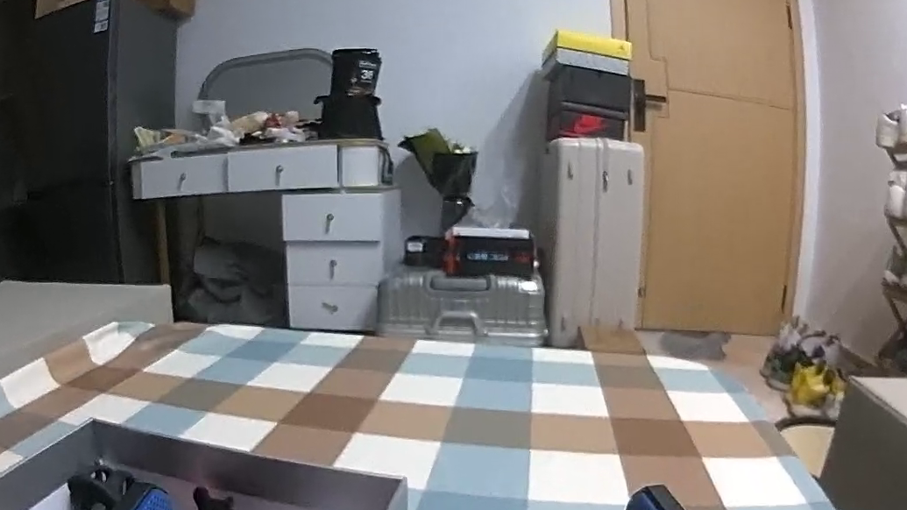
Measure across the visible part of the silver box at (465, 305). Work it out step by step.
Actual span ≈ 46.3 cm
Edge pixels: (379, 300), (545, 310)
Apparent span = √((545 - 379)² + (310 - 300)²) = 166 px
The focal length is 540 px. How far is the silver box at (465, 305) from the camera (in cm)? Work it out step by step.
Distance from the camera = focal length · actual span / apparent span = 540 · 46.3 / 166 = 150.6 cm
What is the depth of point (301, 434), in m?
0.394
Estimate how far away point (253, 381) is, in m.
0.492
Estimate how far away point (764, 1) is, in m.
1.602
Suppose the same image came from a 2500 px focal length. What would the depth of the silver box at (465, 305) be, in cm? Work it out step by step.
Distance from the camera = focal length · actual span / apparent span = 2500 · 46.3 / 166 = 697.3 cm
